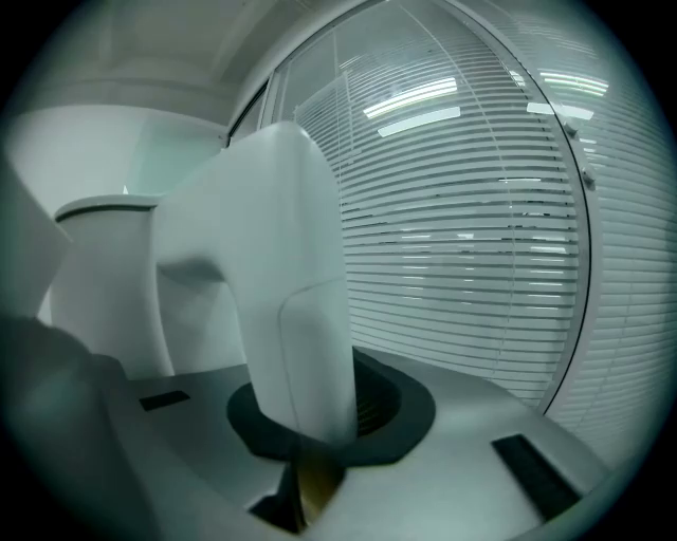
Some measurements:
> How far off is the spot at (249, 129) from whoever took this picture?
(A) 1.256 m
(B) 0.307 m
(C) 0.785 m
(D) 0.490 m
A
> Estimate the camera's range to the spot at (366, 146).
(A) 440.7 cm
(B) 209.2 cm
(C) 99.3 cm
C
